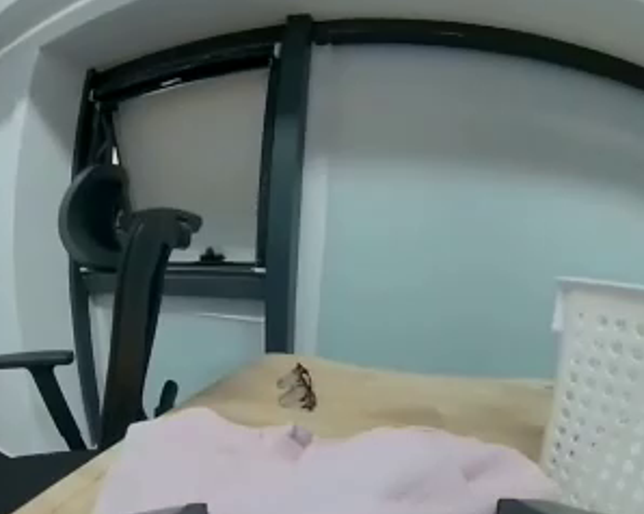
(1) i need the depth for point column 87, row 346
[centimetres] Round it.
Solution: 131 centimetres
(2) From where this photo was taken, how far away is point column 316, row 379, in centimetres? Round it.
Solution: 59 centimetres
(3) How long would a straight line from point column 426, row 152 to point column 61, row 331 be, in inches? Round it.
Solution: 63 inches
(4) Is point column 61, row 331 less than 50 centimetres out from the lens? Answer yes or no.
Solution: no
